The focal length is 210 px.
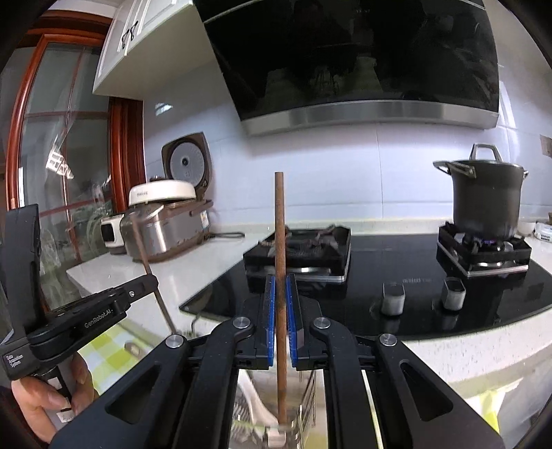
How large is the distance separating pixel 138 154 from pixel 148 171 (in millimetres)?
127

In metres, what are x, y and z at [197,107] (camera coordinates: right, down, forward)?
(-0.367, -0.551, 0.812)

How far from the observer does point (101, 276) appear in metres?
0.519

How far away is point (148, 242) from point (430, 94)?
96.7 cm

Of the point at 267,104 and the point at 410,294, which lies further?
the point at 267,104

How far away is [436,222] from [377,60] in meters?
0.550

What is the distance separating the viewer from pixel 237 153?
2.641 feet

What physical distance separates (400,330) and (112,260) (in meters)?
0.957

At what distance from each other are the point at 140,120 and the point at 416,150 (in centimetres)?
138.6

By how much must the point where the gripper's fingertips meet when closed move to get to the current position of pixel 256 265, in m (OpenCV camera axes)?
(-0.046, 0.041, 0.313)

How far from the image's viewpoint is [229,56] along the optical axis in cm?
48.1

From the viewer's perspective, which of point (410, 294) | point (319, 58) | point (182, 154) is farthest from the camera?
point (182, 154)

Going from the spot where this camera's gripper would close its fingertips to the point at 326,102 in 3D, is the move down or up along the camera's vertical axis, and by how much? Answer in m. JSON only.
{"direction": "up", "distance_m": 0.406}

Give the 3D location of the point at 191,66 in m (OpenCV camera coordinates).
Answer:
(-0.408, -0.767, 0.733)

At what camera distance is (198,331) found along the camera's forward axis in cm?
28.2

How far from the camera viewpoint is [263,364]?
62mm

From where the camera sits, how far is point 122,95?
77.1cm

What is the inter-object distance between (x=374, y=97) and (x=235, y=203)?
0.652m

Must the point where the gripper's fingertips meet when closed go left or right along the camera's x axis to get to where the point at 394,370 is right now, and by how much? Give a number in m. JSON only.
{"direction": "right", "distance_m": 0.034}

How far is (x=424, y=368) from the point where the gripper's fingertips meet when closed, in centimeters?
9.7

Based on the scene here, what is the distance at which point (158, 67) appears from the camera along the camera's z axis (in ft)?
2.127

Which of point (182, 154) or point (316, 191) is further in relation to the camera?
point (182, 154)

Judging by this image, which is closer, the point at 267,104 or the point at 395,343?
the point at 395,343

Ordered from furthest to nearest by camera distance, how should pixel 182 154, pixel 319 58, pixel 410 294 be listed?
pixel 182 154, pixel 319 58, pixel 410 294

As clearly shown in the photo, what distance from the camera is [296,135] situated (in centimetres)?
70.7

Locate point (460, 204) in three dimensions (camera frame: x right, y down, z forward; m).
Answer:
(0.400, -0.051, 0.337)

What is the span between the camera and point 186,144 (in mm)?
788
